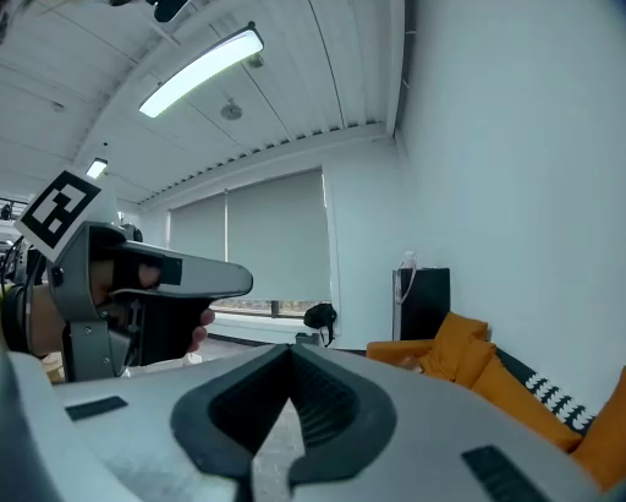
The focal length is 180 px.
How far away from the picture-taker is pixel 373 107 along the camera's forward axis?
191.4 centimetres

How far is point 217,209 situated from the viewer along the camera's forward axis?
2.941 m

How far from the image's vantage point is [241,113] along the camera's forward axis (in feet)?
4.567

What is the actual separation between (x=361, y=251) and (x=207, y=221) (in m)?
2.674

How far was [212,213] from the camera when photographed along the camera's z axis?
2.964m

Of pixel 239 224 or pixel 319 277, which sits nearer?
pixel 319 277

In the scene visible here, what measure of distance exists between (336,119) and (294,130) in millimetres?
589

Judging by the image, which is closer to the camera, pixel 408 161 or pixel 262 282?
pixel 408 161

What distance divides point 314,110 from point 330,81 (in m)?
0.448

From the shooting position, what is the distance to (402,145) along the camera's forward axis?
2.031 metres

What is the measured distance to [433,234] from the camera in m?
1.571

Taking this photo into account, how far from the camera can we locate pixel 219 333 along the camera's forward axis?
250.6 centimetres

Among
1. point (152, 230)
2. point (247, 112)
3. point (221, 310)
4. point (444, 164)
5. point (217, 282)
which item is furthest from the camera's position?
point (152, 230)

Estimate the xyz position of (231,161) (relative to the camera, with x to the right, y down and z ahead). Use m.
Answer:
(-1.343, -1.533, 2.724)

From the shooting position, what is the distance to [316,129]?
2.260m

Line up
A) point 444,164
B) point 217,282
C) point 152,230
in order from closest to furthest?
1. point 217,282
2. point 444,164
3. point 152,230

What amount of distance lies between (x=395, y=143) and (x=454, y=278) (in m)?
1.876

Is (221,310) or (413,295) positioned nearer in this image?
(413,295)

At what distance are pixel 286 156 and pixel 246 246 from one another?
150.5cm

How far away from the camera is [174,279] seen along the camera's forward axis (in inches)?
4.10

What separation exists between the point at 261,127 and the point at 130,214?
400.2cm

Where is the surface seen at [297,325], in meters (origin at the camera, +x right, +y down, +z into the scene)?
(-0.182, 0.943, 2.235)

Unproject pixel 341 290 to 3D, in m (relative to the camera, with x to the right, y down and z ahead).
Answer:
(0.344, 0.470, 2.154)
